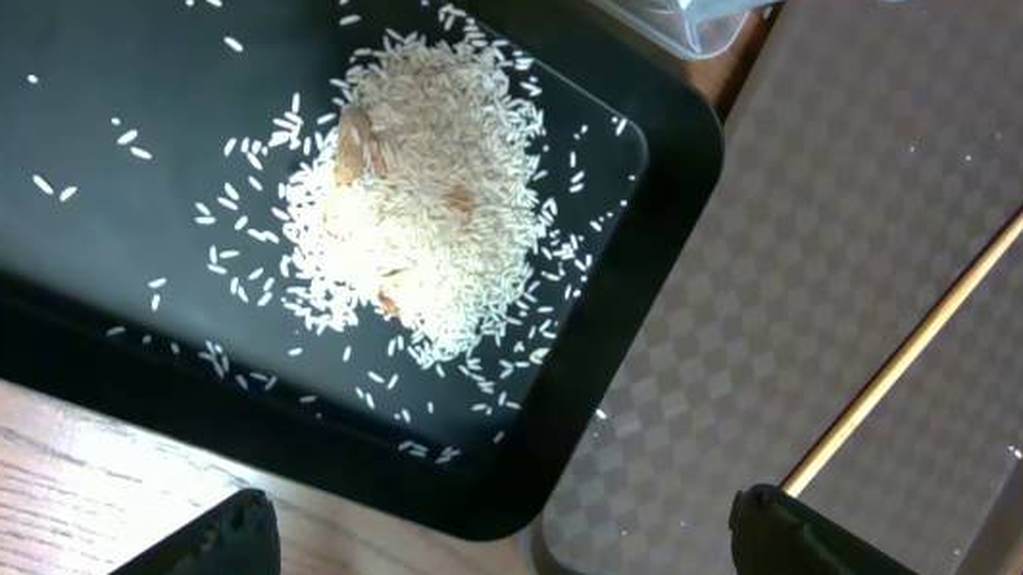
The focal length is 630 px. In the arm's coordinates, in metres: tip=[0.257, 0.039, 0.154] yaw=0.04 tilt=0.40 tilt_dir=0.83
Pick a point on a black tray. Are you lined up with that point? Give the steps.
Black tray: pixel (10, 287)
Spot straight below the gripper: (382, 313)
Gap right in the picture ≈ -0.126 m
Gap up in the picture ≈ 0.015 m
Picture right, in the arm's axes = (cos(yaw), sin(yaw)) = (cos(0.04), sin(0.04)) = (0.999, 0.040)
Picture up, in the arm's axes = (-sin(yaw), cos(yaw)) = (-0.040, 0.999)
Move = gap right × picture right + gap up × picture up = -0.126 × (0.999, 0.040) + 0.015 × (-0.040, 0.999) = (-0.126, 0.010) m
New position = tip + move = (0.257, 0.039) + (-0.126, 0.010) = (0.131, 0.049) m
Distance to move = √((-0.126)² + 0.010²) = 0.126 m
Lined up (within 0.02 m)? 0.126 ≥ 0.02, so no
